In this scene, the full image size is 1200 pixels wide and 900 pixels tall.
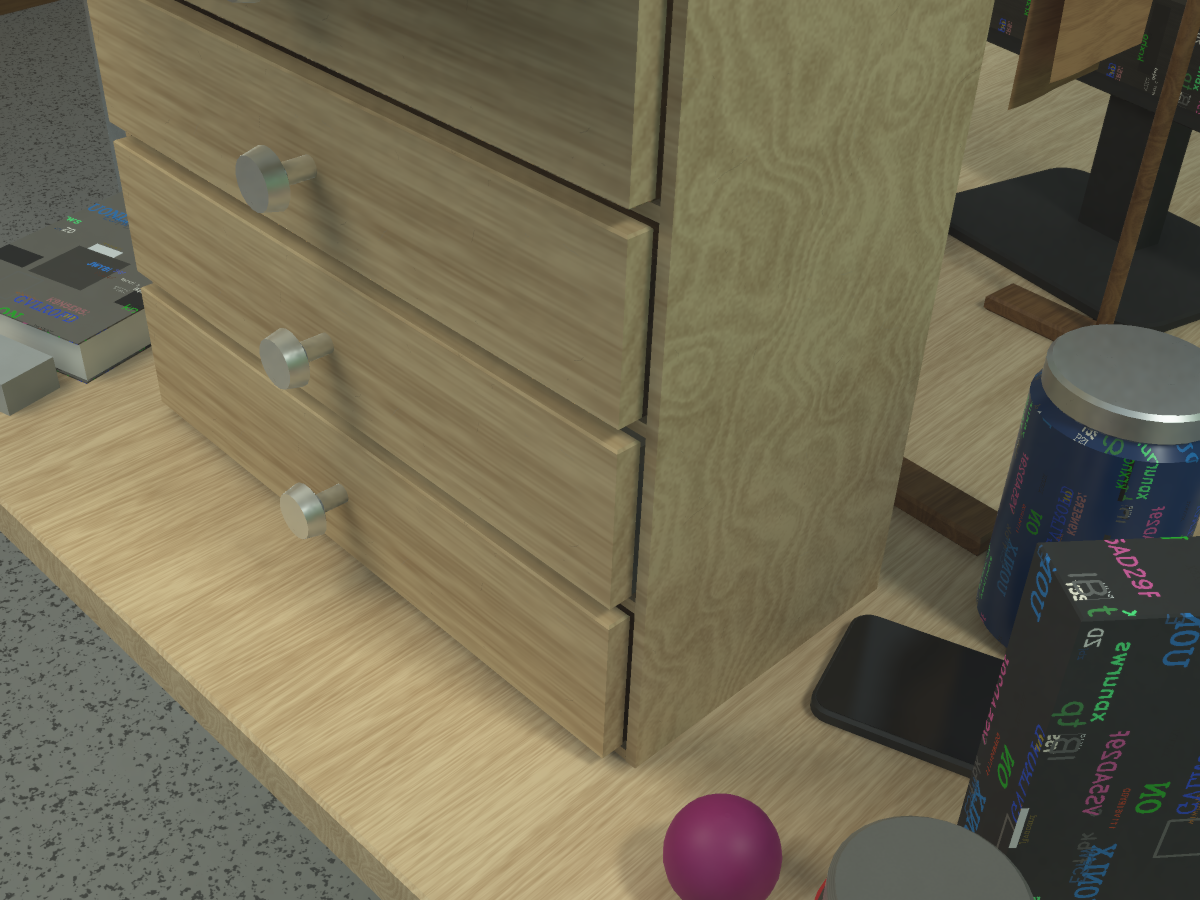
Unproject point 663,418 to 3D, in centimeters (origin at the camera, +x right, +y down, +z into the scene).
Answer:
(2.3, -1.1, 48.2)

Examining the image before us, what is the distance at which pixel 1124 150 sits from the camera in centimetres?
97.0

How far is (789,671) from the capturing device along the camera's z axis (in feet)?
2.093

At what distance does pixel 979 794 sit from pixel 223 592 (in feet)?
1.230

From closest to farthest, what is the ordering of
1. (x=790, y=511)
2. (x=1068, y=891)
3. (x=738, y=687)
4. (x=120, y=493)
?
1. (x=1068, y=891)
2. (x=790, y=511)
3. (x=738, y=687)
4. (x=120, y=493)

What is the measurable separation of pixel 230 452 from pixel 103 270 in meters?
0.210

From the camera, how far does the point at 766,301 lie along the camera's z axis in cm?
49.6

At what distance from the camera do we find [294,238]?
61.4cm

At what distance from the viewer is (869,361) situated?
0.573 meters

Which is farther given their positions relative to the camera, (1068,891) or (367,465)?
(367,465)

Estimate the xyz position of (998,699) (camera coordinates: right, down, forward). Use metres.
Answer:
(0.138, 0.086, 0.467)

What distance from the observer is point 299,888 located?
1247mm

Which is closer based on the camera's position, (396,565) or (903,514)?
(396,565)

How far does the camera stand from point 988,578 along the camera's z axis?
653 millimetres

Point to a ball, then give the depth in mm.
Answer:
(722, 850), 502 mm

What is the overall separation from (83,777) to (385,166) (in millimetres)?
1024

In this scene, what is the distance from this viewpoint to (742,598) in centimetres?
58.7

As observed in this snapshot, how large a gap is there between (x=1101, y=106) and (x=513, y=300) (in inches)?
36.89
